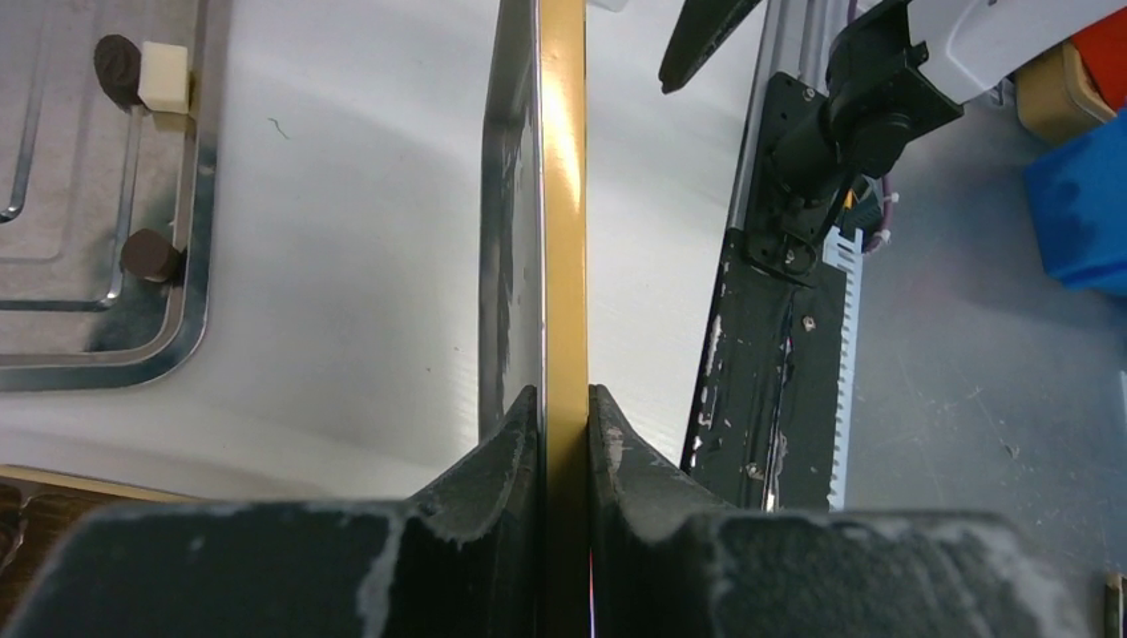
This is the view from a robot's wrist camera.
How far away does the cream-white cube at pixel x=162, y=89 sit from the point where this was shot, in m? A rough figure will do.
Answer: The cream-white cube at pixel x=162, y=89 sits about 0.31 meters away.
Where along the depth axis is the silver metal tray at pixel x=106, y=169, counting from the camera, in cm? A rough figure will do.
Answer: It's roughly 30 centimeters from the lens.
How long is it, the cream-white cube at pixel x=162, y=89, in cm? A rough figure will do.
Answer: Probably 4 centimeters.
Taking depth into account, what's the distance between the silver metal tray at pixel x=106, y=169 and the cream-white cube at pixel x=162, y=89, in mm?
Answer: Estimated: 52 millimeters.
